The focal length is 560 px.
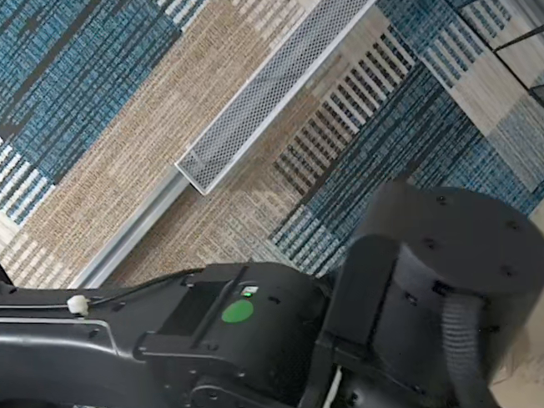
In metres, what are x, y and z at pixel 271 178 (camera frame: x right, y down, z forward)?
(0.001, -0.028, 0.816)

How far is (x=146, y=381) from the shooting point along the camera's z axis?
26.0cm

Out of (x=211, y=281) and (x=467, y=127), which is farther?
(x=467, y=127)

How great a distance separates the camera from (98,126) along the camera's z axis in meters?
0.790

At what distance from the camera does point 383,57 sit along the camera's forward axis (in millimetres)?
828

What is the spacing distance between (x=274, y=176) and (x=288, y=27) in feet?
0.609

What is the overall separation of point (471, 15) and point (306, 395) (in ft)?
2.421

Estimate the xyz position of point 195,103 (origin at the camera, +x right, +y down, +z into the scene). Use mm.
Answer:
(-101, -119, 802)

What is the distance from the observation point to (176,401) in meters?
0.255

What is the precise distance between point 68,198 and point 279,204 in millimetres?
286

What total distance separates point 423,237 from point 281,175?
0.625 meters

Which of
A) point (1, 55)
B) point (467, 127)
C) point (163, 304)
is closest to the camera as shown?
point (163, 304)

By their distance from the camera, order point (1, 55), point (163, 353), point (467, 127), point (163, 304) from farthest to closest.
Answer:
point (467, 127)
point (1, 55)
point (163, 304)
point (163, 353)

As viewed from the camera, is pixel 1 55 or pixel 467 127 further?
pixel 467 127

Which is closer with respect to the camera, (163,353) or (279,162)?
(163,353)

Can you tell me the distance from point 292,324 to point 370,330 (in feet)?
0.152

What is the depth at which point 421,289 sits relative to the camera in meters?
0.188

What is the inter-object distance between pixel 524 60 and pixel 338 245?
37.0 centimetres

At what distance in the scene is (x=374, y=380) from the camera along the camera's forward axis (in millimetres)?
225

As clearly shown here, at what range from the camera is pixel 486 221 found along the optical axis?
20.4cm

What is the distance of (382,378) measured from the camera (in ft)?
0.714

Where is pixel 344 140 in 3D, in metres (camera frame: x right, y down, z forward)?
(0.104, -0.078, 0.824)

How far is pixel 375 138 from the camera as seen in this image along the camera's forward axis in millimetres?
829
